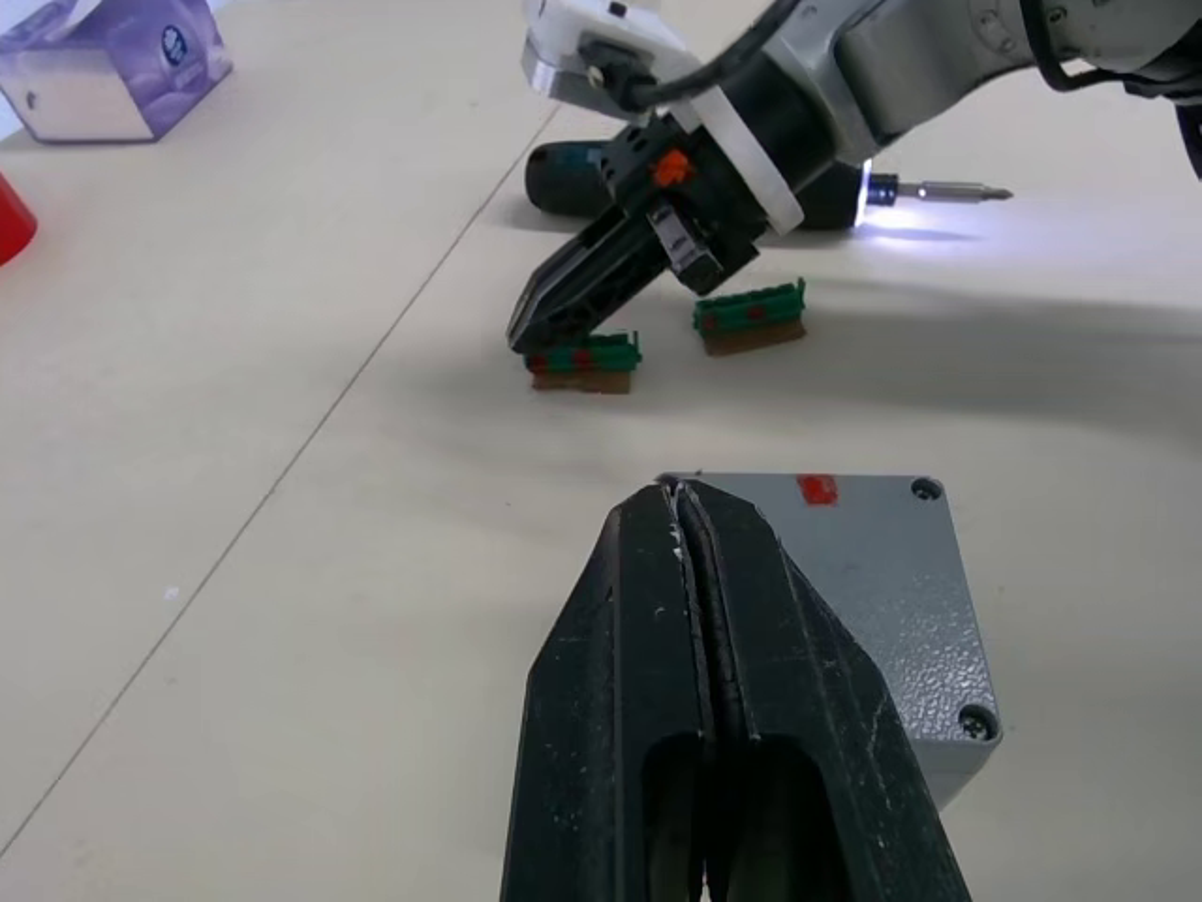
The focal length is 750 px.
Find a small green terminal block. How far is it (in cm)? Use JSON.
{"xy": [598, 365], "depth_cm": 31.1}
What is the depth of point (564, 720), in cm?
6.0
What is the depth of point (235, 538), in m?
0.286
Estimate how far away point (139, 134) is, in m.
0.534
